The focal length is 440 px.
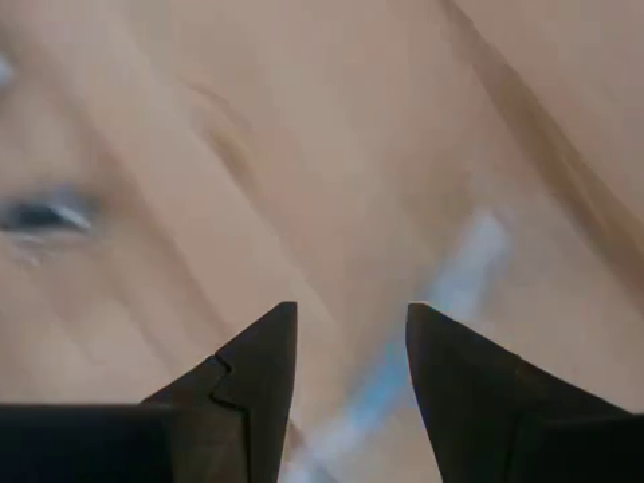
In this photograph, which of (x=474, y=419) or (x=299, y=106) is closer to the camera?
(x=474, y=419)

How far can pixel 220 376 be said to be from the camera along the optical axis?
6.6cm

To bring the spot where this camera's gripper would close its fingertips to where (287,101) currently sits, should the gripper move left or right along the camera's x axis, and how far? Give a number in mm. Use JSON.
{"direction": "left", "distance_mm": 21}

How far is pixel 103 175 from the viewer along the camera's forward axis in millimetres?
191

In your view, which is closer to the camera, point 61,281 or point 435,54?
point 435,54

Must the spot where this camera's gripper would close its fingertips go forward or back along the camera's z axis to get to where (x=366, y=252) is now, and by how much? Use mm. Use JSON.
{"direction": "forward", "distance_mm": 42}

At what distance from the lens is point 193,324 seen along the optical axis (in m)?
0.191

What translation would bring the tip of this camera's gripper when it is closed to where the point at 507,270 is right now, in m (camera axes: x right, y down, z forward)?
(0.047, -0.011, 0.025)

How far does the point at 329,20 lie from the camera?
0.137 meters

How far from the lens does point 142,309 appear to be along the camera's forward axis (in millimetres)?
201

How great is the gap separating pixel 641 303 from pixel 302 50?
0.127 m

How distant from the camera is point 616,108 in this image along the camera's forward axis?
113 millimetres

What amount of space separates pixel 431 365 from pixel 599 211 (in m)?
0.071

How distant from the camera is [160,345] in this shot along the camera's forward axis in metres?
0.203

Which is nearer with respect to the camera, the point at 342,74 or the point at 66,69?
the point at 342,74

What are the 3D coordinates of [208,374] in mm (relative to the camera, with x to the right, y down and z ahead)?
(-17, 20, 66)

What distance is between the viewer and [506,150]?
4.96 inches

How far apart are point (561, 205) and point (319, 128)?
0.077 metres

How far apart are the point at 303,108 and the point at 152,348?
0.440ft

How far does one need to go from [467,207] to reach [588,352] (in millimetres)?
56

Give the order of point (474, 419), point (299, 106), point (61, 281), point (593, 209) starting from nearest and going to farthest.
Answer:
point (474, 419) → point (593, 209) → point (299, 106) → point (61, 281)

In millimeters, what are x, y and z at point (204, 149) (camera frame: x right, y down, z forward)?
(-45, -35, 167)

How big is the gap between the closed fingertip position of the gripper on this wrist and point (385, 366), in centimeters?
5.7

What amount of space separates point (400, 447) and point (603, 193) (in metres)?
0.112

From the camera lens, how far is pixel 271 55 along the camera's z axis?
147mm

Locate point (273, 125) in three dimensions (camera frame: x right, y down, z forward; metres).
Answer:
(-0.017, -0.041, 0.153)

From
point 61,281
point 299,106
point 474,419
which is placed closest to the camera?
point 474,419
